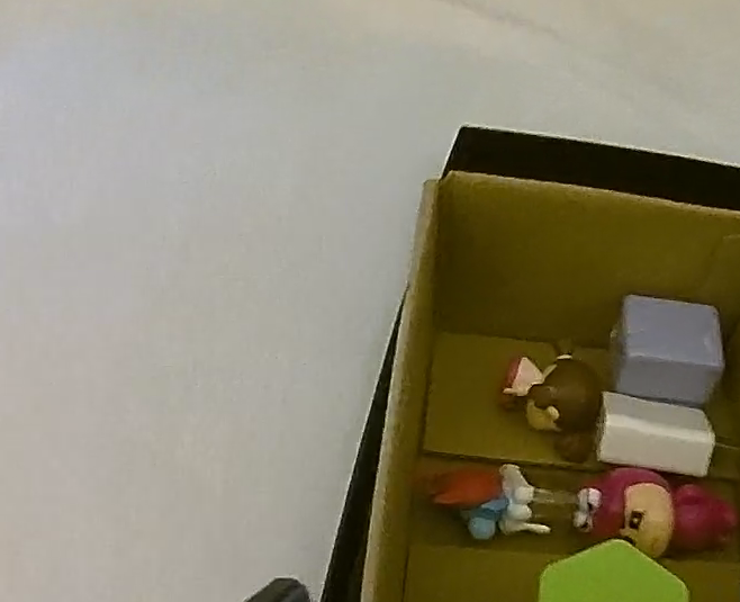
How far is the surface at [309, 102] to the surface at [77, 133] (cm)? roughly 15.7 cm
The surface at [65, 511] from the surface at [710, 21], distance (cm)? Roughly 54.4 cm.
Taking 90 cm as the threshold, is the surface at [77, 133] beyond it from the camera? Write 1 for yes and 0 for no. 0
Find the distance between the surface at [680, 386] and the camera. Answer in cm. About 33.3 cm.
